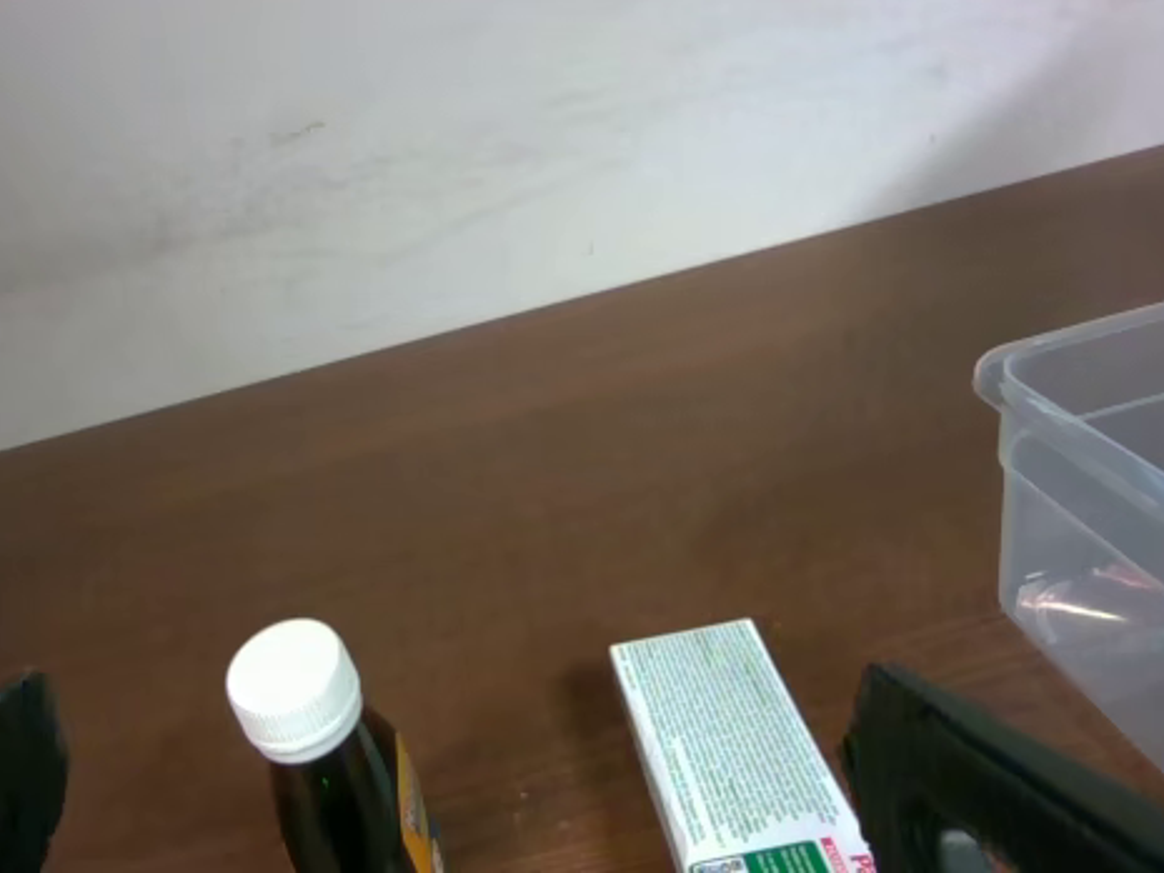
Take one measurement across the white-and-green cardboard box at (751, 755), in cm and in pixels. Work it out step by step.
Actual span ~ 5.1 cm
Opposite edges: (652, 790), (808, 736)
Span in pixels = sqrt((808 - 652)**2 + (790 - 736)**2) = 165 px
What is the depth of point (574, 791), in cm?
27.7
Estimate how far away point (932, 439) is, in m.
0.393
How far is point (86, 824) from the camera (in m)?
0.315
